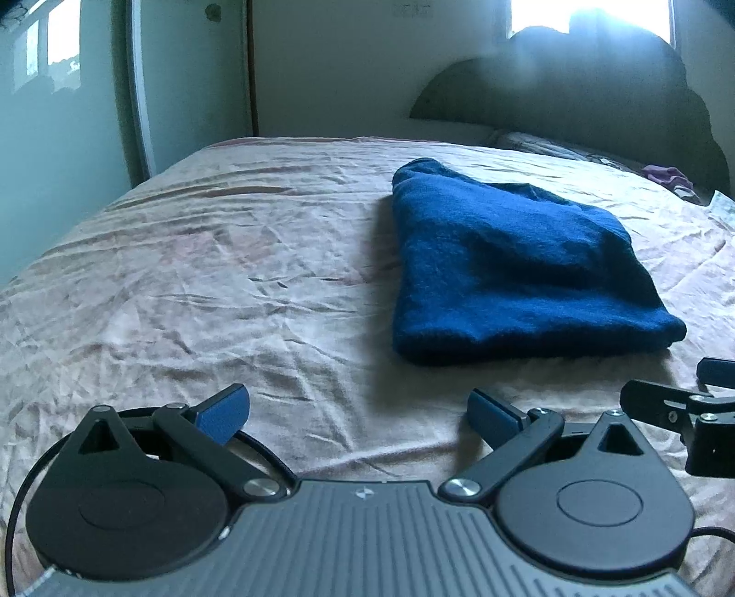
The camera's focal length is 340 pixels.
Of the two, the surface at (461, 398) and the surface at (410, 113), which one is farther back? The surface at (410, 113)
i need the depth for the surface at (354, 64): 124.1 centimeters
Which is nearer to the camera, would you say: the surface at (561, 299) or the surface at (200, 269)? The surface at (561, 299)
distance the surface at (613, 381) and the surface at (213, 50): 150.7 centimeters
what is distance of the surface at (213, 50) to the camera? 95.9 centimeters
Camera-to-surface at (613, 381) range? 15.7 centimeters
